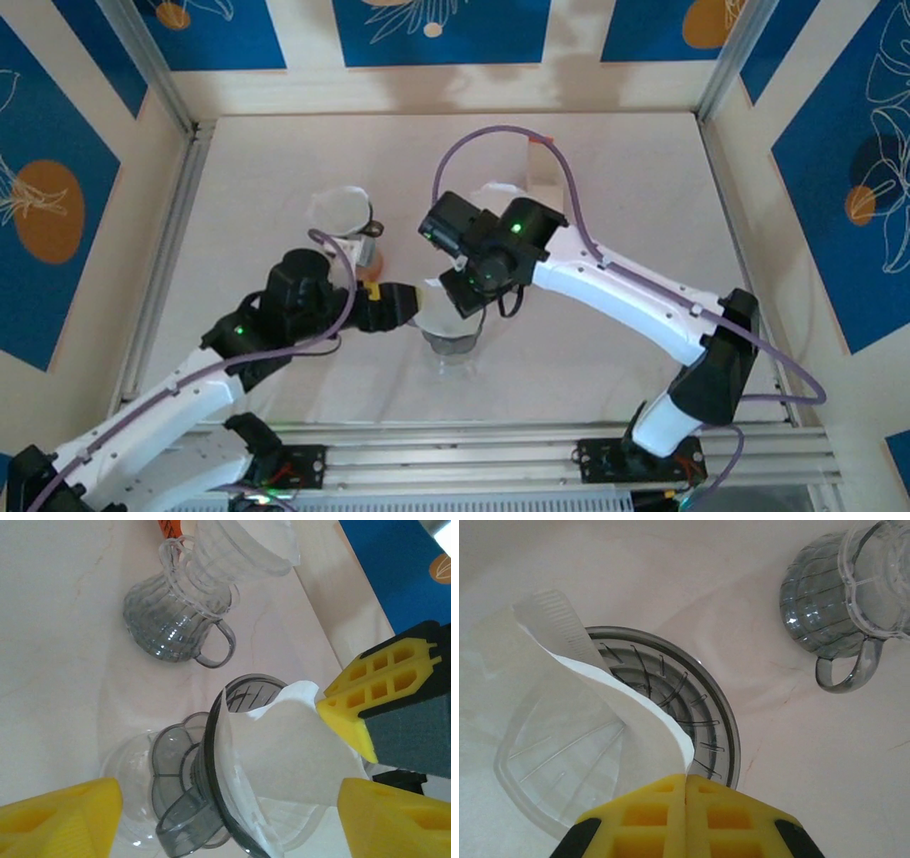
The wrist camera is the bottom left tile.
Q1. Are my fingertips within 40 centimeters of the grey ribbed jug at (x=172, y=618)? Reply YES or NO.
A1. YES

